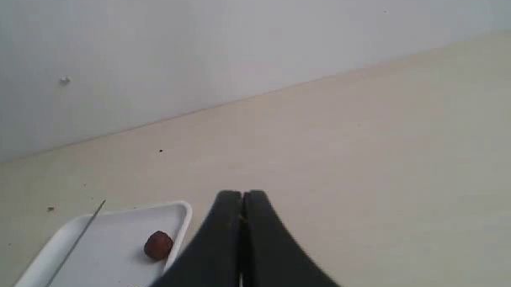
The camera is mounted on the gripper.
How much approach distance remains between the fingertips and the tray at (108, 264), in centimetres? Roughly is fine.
26 centimetres

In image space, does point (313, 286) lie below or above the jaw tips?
below

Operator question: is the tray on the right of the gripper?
no

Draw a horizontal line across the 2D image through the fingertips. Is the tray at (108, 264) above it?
no

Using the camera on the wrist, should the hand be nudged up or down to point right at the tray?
down

